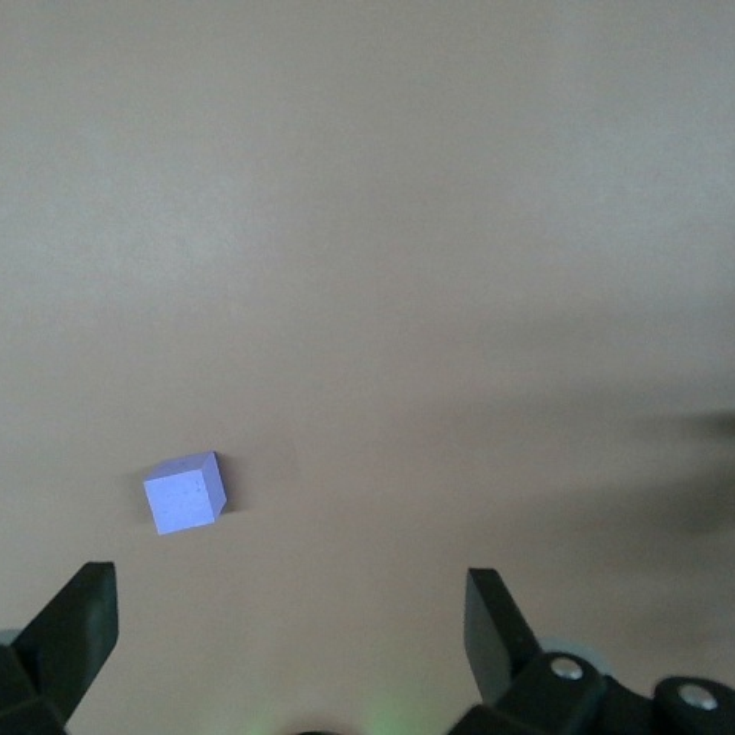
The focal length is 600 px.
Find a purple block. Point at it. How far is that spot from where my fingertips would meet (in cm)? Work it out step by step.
Where the fingertips would meet: pixel (292, 598), depth ≈ 16.4 cm
Purple block: pixel (186, 493), depth ≈ 59.7 cm
Forward = object depth − fingertip depth = 59.7 − 16.4 = 43.3 cm
Right of the fingertips ≈ -13.4 cm
Down from the fingertips ≈ 5.8 cm
Total distance = √(forward² + right² + down²) = √(43.3² + (-13.4)² + 5.8²) = 45.7 cm
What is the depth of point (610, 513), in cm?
64.8
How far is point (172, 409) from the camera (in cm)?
64.1
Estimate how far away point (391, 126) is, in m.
0.58
